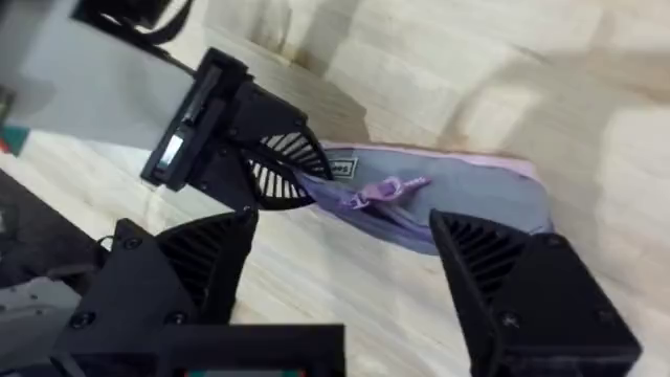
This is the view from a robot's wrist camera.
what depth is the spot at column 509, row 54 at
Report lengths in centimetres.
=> About 31.0 centimetres.
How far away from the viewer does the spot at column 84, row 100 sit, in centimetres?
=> Roughly 18.7 centimetres.
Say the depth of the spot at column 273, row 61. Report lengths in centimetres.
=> It's 39.1 centimetres away.
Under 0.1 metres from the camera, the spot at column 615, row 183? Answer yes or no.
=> No.
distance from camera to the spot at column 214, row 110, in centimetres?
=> It's about 25.1 centimetres away.
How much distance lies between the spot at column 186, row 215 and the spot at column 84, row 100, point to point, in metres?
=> Around 0.313 metres.
